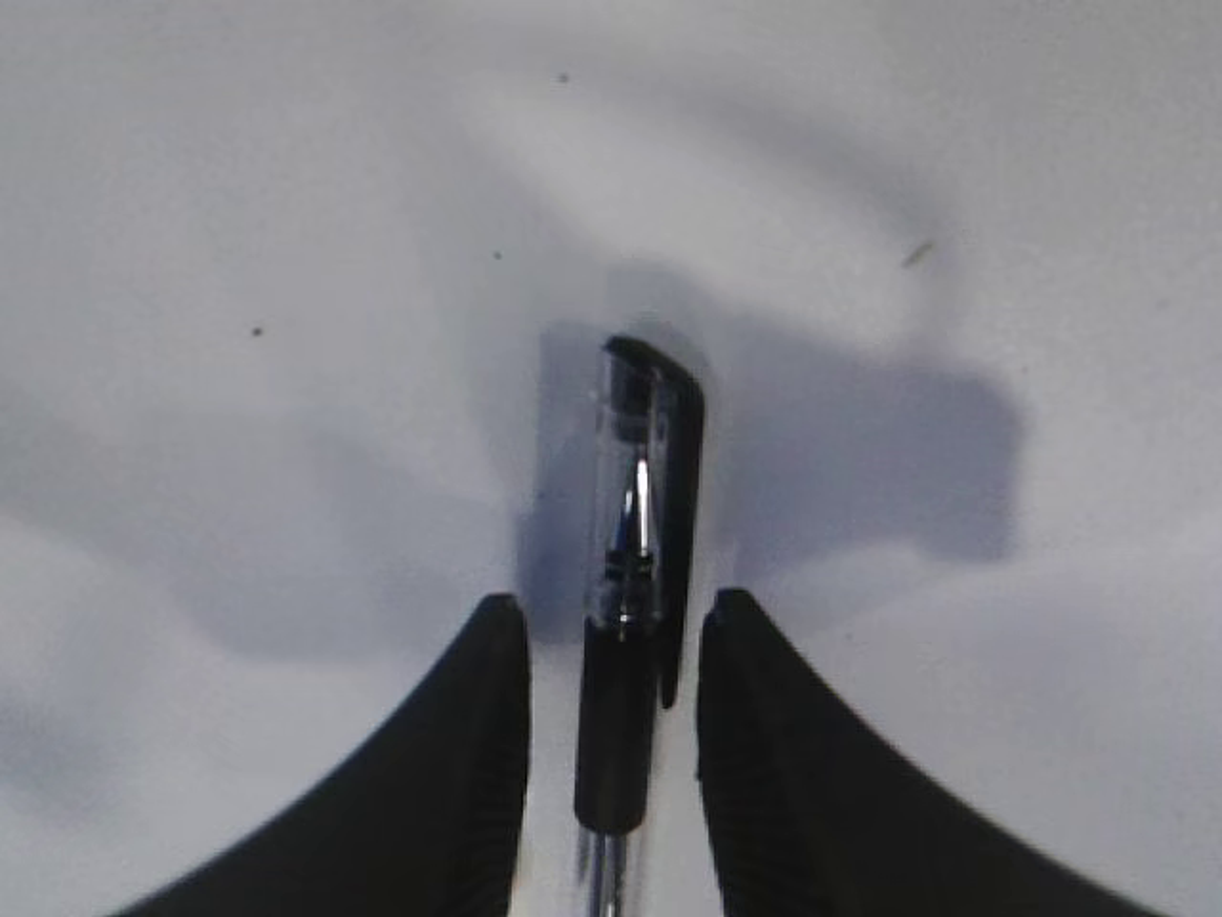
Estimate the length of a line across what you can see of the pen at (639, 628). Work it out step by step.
Actual span: about 1.3 cm
Edge pixels: (585, 625), (682, 631)
Span in the image = sqrt((682 - 585)^2 + (631 - 625)^2) = 97 px
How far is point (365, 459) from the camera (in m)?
0.122
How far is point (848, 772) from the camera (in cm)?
7.7
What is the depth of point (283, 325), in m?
0.118
